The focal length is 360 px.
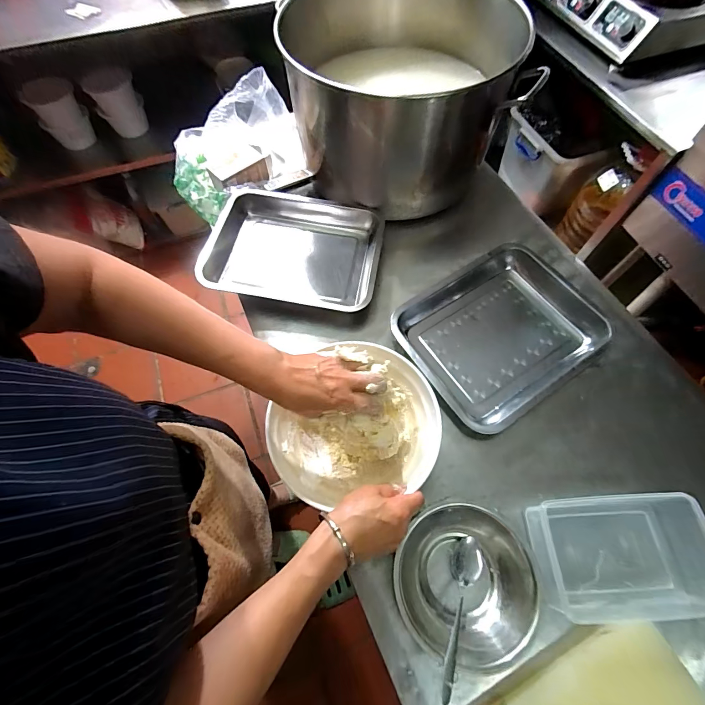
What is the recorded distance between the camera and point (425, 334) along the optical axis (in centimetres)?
60.2

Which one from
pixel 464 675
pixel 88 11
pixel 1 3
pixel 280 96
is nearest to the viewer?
pixel 464 675

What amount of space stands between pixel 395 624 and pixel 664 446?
443 mm

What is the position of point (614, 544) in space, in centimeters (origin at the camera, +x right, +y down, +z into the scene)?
(34.1, 25.0, 46.6)

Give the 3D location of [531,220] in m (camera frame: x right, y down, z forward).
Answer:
(0.344, -0.253, 0.688)

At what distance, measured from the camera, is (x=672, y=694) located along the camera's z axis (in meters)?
0.387

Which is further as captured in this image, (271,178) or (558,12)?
(558,12)

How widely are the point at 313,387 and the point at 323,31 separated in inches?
31.49

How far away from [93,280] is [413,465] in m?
0.384

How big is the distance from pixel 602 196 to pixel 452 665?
5.307 feet

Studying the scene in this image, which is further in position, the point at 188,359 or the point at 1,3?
the point at 1,3

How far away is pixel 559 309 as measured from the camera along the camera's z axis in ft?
1.991

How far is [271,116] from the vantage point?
0.733 metres

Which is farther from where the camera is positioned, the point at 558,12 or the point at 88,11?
the point at 558,12

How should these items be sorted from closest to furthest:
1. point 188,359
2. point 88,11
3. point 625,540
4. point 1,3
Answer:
point 188,359, point 625,540, point 88,11, point 1,3

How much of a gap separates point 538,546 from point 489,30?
88.7 cm

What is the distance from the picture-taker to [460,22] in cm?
69.8

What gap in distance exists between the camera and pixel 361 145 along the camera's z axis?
66.8 centimetres

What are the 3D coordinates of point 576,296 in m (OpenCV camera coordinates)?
(0.371, -0.092, 0.592)

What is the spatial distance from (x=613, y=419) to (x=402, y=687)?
452 mm

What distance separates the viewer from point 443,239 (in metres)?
0.695

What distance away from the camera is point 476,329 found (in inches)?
24.06

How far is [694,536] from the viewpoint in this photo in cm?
43.1
